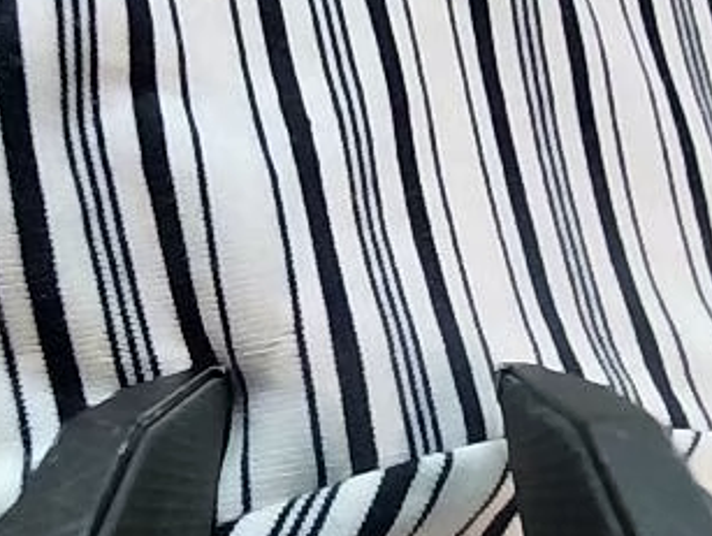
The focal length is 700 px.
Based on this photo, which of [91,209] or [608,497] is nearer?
[608,497]

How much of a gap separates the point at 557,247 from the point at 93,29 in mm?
83

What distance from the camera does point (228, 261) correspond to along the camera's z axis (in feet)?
0.33

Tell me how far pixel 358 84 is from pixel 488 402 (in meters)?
0.06

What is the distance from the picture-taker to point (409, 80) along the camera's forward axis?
0.13 m

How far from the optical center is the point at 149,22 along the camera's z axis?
10.8 cm

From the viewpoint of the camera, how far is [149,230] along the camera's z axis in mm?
99

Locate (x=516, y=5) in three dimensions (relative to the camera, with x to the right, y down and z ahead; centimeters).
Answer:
(3.0, -4.9, 13.8)

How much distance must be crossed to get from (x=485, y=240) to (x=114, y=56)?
6.5cm

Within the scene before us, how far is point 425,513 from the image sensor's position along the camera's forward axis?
0.09 meters

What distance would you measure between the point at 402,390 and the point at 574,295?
0.04 metres

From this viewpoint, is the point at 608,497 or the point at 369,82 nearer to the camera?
the point at 608,497

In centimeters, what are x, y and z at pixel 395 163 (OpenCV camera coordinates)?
(0.7, -1.7, 12.0)

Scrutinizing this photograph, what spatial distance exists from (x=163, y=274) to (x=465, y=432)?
0.05 metres

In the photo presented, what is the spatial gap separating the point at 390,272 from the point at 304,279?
15 millimetres

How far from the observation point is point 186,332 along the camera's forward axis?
9.8cm

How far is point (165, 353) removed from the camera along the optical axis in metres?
0.10

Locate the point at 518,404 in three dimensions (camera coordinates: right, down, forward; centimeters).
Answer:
(1.9, 1.6, 8.1)

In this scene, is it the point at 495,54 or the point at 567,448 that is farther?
the point at 495,54

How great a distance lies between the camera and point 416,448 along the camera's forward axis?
103 millimetres

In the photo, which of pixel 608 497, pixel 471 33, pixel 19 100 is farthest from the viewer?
pixel 471 33

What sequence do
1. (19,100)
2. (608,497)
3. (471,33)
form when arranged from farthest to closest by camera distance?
(471,33) > (19,100) > (608,497)

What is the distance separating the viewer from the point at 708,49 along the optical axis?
0.15m
